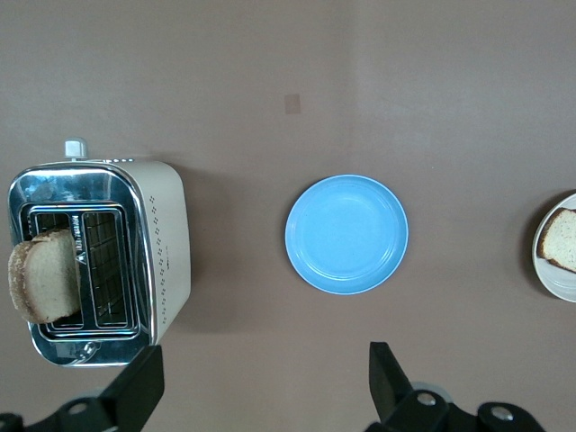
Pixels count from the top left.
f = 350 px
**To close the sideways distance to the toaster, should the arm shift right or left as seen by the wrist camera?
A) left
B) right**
A

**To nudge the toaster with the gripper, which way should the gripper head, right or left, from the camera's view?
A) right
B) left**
B

